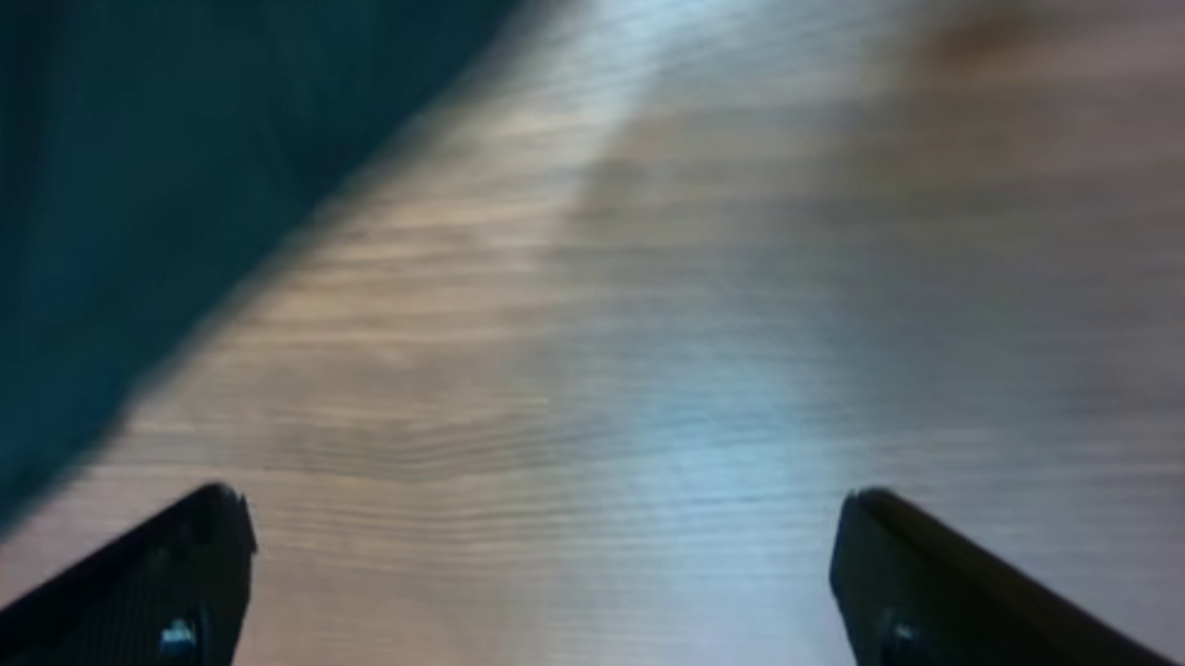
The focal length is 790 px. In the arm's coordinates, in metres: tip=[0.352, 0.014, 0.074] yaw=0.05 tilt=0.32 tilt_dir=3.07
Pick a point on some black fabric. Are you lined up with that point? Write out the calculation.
Black fabric: pixel (128, 6)
Where the gripper would land: (666, 260)
Gap right in the image ≈ -0.136 m
Gap up in the image ≈ 0.048 m
Image right, in the arm's axes = (cos(yaw), sin(yaw)) = (cos(0.05), sin(0.05)) = (0.999, 0.050)
Image up, in the arm's axes = (-sin(yaw), cos(yaw)) = (-0.050, 0.999)
Move = gap right · image right + gap up · image up = -0.136 · (0.999, 0.050) + 0.048 · (-0.050, 0.999) = (-0.138, 0.041) m
New position = tip + move = (0.352, 0.014) + (-0.138, 0.041) = (0.214, 0.055) m
Length of the move = √((-0.138)² + 0.041²) = 0.144 m
Lined up (within 0.02 m)? 0.144 ≥ 0.02, so no
